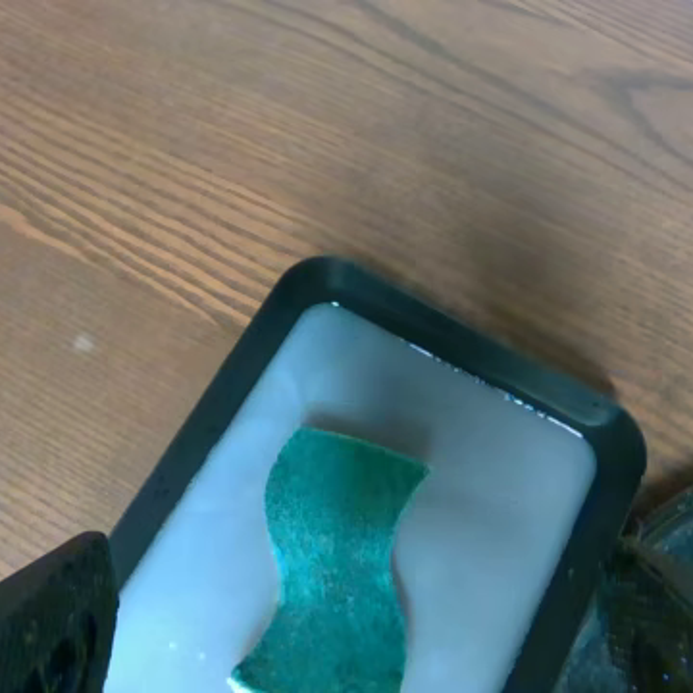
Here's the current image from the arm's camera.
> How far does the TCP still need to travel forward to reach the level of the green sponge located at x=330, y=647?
That'd be 102 mm.
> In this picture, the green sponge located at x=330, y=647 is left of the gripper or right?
Pretty sure it's left.
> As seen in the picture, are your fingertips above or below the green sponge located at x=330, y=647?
In the picture, the fingertips are above the green sponge located at x=330, y=647.
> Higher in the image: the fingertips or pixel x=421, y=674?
The fingertips are higher in the image.
